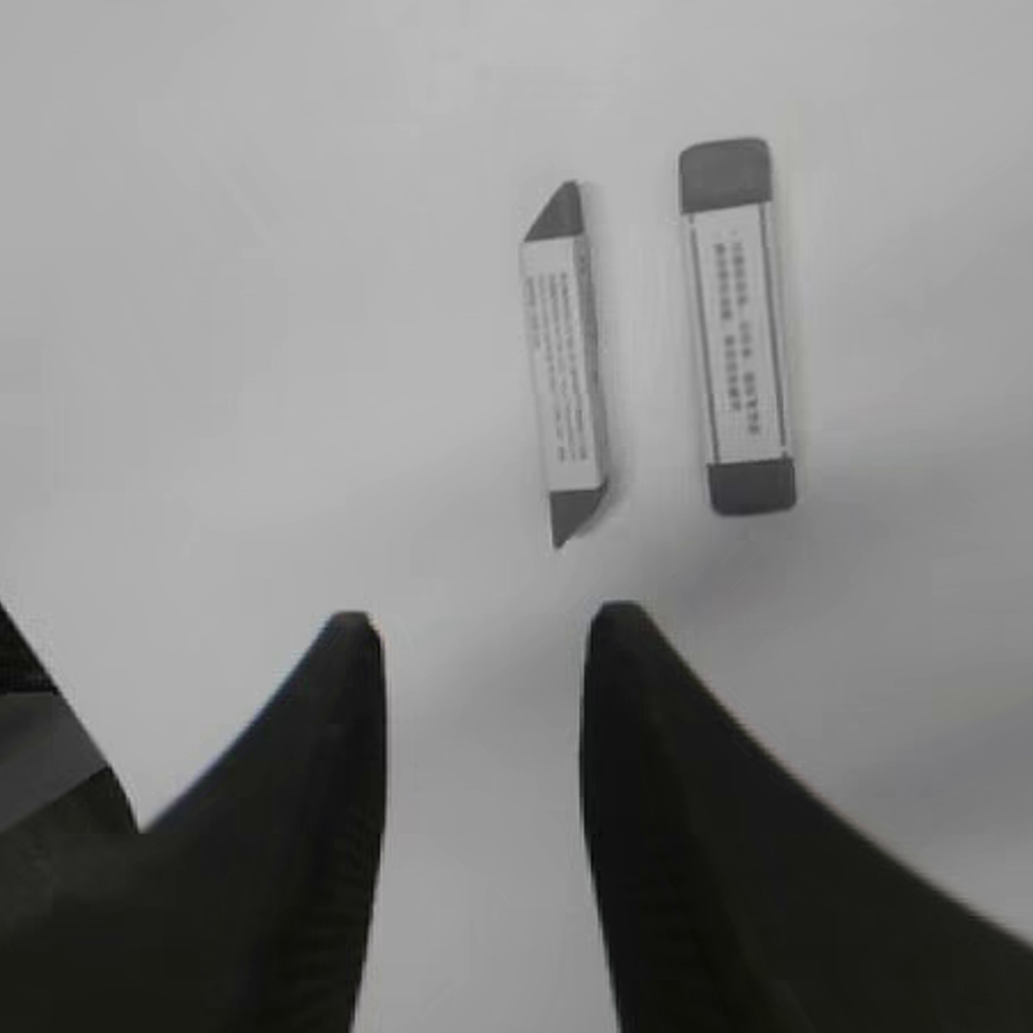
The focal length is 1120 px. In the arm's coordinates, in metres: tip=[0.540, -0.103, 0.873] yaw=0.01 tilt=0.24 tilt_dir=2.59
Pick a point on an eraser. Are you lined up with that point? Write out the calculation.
Eraser: at (729, 230)
Spot straight below the gripper: (575, 462)
Gap right in the image ≈ 0.024 m
Gap up in the image ≈ 0.042 m
Image right, in the arm's axes = (cos(yaw), sin(yaw)) = (cos(0.01), sin(0.01)) = (1.000, 0.010)
Image up, in the arm's axes = (-sin(yaw), cos(yaw)) = (-0.010, 1.000)
Move = gap right * image right + gap up * image up = 0.024 * (1.000, 0.010) + 0.042 * (-0.010, 1.000) = (0.024, 0.042) m
New position = tip + move = (0.540, -0.103) + (0.024, 0.042) = (0.564, -0.061) m
Distance to move = sqrt(0.024^2 + 0.042^2) = 0.048 m
Lined up (within 0.02 m)? 0.048 >= 0.02, so no
